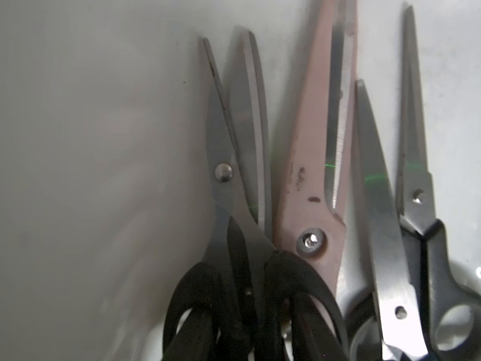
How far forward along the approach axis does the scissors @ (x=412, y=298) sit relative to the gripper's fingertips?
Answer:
~0.5 cm
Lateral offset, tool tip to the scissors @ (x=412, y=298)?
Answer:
6.2 cm right
